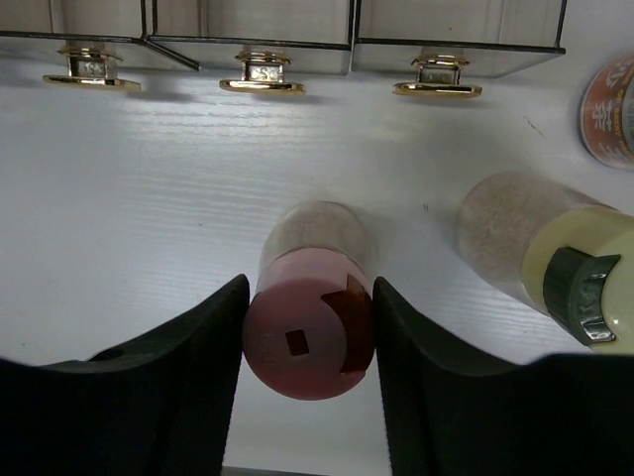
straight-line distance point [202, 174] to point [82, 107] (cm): 7.6
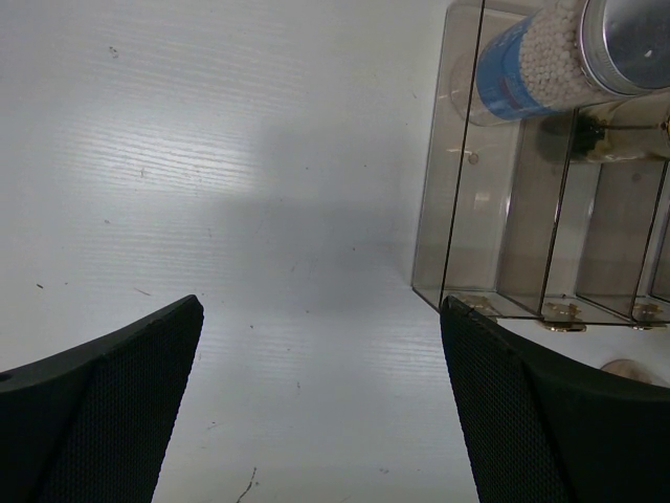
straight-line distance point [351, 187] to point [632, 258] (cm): 27.2
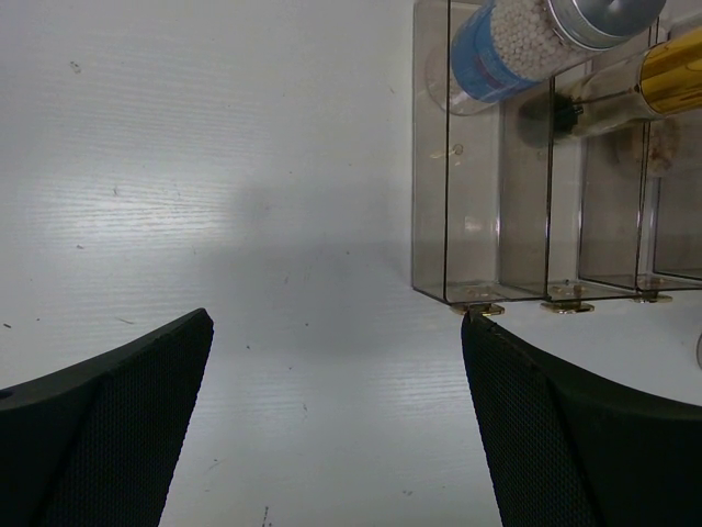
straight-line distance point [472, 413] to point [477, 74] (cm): 26.9
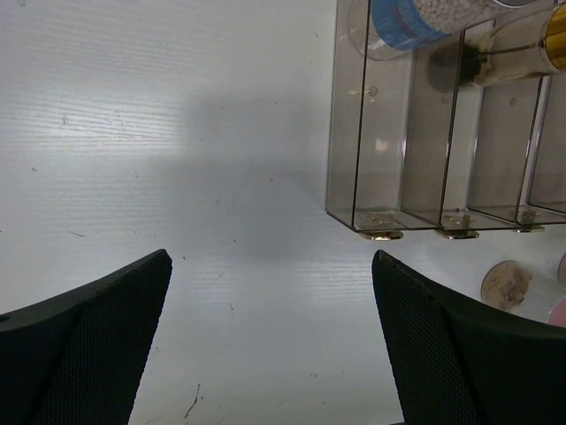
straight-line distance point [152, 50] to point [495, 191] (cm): 35.5
